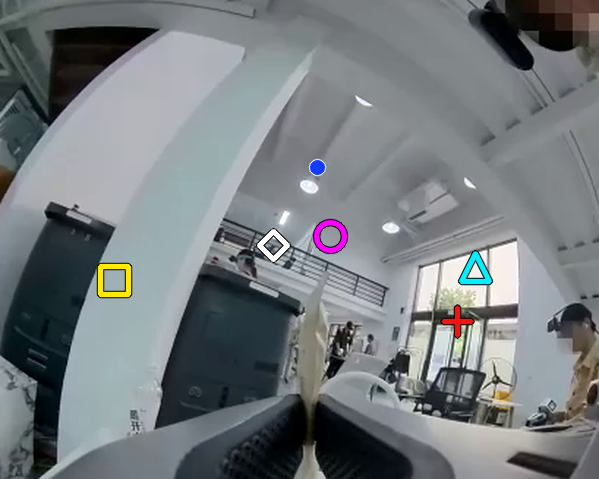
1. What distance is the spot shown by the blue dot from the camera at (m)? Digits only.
6.13
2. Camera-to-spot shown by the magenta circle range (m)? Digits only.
6.77
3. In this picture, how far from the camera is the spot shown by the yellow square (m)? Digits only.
0.43
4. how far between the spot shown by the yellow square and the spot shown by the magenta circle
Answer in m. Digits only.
6.49
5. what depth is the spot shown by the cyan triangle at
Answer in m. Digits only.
4.64
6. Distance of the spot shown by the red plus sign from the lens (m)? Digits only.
4.41
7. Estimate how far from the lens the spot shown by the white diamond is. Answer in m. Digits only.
6.35
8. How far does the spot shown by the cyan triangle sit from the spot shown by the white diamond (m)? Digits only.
5.46
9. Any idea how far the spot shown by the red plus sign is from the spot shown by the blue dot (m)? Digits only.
5.43
